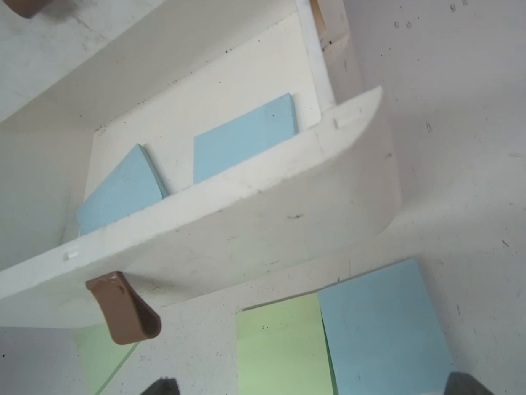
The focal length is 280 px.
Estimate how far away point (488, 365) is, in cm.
16.8
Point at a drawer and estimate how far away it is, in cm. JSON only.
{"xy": [246, 39], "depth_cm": 20.2}
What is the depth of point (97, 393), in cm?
26.8
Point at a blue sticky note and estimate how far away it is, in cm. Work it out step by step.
Position in the image: (389, 352)
Edges: (328, 345), (438, 322)
Size in the image = sqrt((438 - 328)**2 + (345 - 322)**2) = 112 px
Actual size ~ 7.4 cm
Distance = focal length * actual size / size in the image = 280 * 7.4 / 112 = 18.5 cm
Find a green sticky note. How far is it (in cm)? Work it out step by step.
Position in the image: (285, 373)
Edges: (238, 366), (327, 351)
Size in the image = sqrt((327 - 238)**2 + (366 - 351)**2) = 90 px
Actual size ~ 7.2 cm
Distance = focal length * actual size / size in the image = 280 * 7.2 / 90 = 22.4 cm
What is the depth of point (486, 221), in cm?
19.5
